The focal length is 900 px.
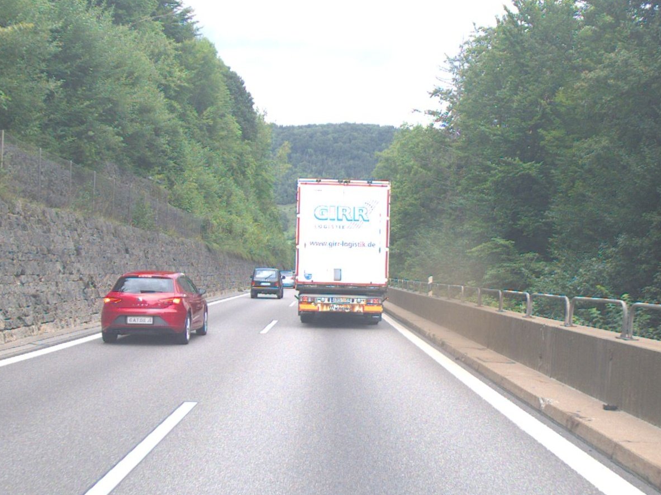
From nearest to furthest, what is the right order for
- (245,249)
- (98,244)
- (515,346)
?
(515,346)
(98,244)
(245,249)

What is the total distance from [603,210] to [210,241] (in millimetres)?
27482

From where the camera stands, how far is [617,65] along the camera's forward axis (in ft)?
79.9

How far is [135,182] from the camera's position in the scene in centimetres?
3979

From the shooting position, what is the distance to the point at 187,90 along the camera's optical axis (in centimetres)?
7707

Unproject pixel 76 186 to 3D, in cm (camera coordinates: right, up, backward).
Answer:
(-802, 183, -2872)

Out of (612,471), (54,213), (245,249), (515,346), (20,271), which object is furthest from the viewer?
(245,249)

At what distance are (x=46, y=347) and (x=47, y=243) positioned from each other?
4623mm

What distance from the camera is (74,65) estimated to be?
28495 mm

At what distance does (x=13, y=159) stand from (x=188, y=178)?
33.5 meters

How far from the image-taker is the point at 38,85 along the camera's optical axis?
27929mm

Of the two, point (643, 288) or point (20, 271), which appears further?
point (643, 288)

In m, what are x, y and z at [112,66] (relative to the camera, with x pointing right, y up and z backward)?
(-7.29, 5.78, -30.50)

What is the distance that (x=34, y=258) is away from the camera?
2009 centimetres

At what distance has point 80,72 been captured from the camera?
29.2 metres

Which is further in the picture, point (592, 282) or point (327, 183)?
point (592, 282)

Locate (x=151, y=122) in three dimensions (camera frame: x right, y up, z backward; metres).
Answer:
(-7.89, 5.24, -40.05)

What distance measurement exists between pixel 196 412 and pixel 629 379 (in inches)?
183

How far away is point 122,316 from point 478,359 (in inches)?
262

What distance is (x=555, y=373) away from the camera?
12.6 m

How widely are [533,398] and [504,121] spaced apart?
142 ft

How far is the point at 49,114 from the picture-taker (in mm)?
27584

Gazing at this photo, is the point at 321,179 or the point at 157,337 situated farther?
the point at 321,179
